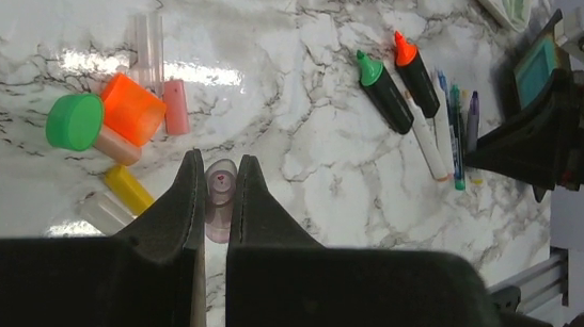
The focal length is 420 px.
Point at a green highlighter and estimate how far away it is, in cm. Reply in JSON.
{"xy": [378, 85], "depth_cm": 34.1}
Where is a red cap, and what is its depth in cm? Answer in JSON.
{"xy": [407, 52], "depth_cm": 37.0}
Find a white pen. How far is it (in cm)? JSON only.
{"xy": [426, 141], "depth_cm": 40.4}
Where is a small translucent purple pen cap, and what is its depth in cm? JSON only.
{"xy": [222, 175], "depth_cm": 12.1}
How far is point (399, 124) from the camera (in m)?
0.369
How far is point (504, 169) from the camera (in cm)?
42.4
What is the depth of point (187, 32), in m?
0.246
